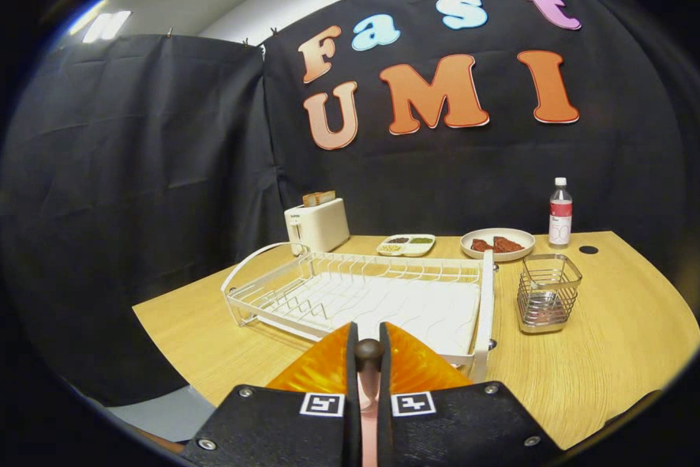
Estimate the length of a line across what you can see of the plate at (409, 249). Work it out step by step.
True span ≈ 15.3 cm
Edges: (379, 245), (432, 245)
Apparent span = 432 - 379 = 53 px
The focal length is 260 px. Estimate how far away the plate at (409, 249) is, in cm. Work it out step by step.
Depth = focal length * true span / apparent span = 260 * 15.3 / 53 = 75.1 cm
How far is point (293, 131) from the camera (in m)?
1.096
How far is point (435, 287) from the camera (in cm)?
43.1
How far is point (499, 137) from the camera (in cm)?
68.6
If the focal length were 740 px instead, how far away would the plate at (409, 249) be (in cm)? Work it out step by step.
Depth = focal length * true span / apparent span = 740 * 15.3 / 53 = 213.6 cm
